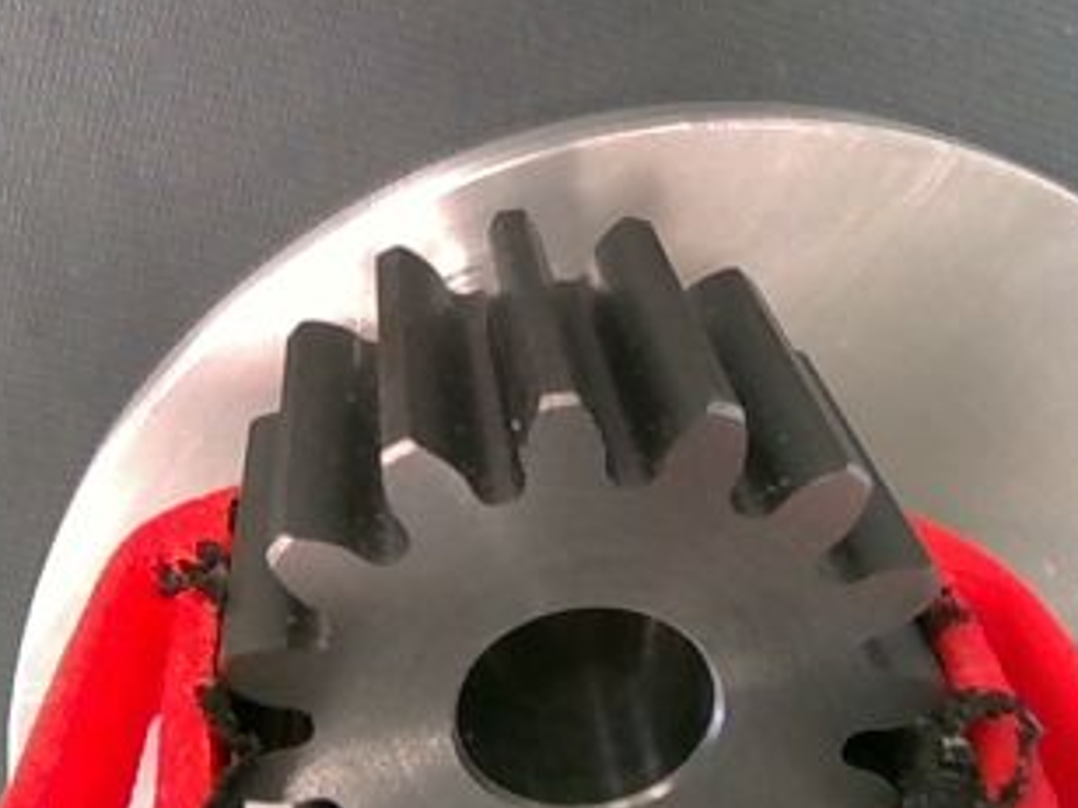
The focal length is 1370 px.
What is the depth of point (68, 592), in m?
0.13
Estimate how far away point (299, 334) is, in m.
0.10
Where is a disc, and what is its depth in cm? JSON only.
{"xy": [957, 243], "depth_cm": 12.6}
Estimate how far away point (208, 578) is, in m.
0.08
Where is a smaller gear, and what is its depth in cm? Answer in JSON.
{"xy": [439, 578], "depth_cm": 7.6}
